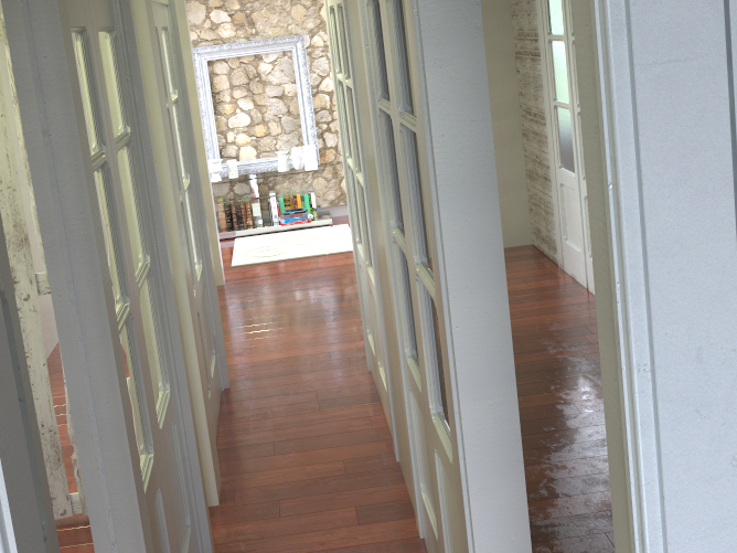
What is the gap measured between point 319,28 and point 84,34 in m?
6.76

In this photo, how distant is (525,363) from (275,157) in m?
4.62

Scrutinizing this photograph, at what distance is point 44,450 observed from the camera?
158 inches

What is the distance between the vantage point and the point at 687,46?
3.19 feet

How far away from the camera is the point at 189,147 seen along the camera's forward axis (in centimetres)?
503

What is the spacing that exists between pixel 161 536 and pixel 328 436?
177 centimetres

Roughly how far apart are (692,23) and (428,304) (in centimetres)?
194

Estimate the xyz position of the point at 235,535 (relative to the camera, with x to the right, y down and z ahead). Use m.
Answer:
(-0.52, 1.00, 3.87)

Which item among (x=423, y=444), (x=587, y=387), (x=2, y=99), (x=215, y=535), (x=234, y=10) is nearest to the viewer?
(x=423, y=444)

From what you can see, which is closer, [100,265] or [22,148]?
[100,265]

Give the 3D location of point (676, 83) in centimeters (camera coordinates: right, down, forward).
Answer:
(31, -19, 98)

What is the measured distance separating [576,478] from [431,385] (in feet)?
4.51

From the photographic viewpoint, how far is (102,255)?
2208 millimetres

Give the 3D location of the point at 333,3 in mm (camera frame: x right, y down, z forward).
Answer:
(-161, -1279, 4495)

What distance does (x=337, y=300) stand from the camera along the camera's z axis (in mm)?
6799

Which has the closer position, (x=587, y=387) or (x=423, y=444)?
(x=423, y=444)

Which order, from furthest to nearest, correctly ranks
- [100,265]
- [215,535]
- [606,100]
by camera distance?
[215,535] → [100,265] → [606,100]

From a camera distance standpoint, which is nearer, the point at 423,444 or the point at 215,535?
the point at 423,444

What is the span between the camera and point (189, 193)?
4.99 metres

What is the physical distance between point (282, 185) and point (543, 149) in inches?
127

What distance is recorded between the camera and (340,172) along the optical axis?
9.46 meters

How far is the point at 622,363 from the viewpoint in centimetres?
109

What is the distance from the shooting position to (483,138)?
2192 millimetres
